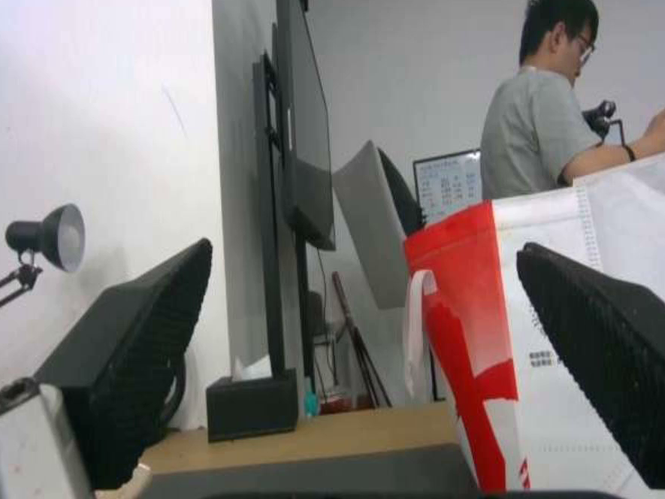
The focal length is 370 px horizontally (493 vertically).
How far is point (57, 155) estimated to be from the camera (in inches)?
41.11

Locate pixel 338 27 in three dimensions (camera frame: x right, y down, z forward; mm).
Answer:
(63, -1526, 3332)

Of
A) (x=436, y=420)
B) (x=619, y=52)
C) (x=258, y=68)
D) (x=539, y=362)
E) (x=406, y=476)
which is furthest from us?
(x=619, y=52)

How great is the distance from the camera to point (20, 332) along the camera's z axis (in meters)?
1.026

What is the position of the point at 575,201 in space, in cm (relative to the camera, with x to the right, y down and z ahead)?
(26.0, -3.8, 38.3)

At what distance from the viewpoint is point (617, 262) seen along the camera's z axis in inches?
14.27

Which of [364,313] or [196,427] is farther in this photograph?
[364,313]

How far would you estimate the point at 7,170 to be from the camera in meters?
1.053

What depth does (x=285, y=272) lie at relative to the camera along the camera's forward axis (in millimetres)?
1380

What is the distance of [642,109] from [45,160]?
12.625 feet

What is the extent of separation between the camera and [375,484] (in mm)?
546

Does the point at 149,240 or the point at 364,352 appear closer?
the point at 149,240

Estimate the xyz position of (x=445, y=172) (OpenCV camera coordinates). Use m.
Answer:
(0.853, -0.433, 2.724)

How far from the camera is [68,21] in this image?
3.495 feet

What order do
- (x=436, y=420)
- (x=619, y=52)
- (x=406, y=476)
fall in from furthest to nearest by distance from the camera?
(x=619, y=52), (x=436, y=420), (x=406, y=476)

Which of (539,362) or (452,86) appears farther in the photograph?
(452,86)

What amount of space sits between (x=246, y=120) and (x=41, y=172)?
2.000ft

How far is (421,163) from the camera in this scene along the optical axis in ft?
8.988

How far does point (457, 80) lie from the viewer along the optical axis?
3.153 m

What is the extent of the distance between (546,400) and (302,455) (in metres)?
0.476

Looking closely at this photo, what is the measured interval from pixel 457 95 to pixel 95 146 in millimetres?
2858

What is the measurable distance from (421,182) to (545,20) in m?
1.422

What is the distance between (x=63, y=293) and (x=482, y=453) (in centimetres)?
112.0
